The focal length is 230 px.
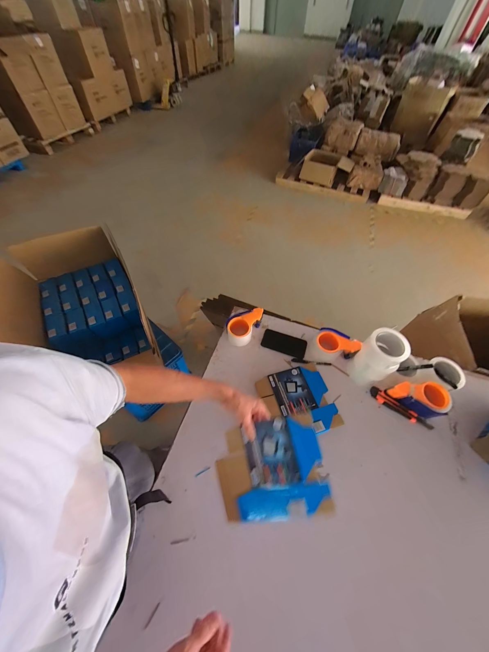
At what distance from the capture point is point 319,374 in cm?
76.6

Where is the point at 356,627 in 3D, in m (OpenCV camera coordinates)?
(0.304, 0.816, 0.619)

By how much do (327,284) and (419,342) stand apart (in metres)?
1.57

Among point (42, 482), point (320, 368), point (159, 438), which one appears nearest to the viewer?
point (42, 482)

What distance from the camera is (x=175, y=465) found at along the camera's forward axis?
0.62 metres

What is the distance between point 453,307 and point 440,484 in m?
0.72

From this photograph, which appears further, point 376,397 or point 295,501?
point 376,397

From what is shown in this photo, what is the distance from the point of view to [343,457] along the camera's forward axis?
2.166 ft

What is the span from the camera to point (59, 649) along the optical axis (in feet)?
0.68

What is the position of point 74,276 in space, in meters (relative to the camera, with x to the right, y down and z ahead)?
(-0.789, -0.229, 1.059)

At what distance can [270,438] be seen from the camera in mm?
527

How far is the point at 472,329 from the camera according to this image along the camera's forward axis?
1334 mm

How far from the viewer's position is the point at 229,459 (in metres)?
0.54

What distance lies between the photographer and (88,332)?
3.244 feet

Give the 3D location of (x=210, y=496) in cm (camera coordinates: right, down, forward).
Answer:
(-8.5, 43.2, 57.8)

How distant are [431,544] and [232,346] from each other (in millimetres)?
731

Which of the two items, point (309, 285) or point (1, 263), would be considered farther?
point (309, 285)

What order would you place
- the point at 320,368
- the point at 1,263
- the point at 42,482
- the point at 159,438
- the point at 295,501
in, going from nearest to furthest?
the point at 42,482 → the point at 295,501 → the point at 320,368 → the point at 1,263 → the point at 159,438

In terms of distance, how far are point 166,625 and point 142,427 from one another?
3.515 feet

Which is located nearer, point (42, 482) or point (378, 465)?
point (42, 482)

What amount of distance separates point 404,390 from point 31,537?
2.681 ft

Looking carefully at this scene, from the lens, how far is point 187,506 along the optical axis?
567 millimetres

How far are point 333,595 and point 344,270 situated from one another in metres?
2.31
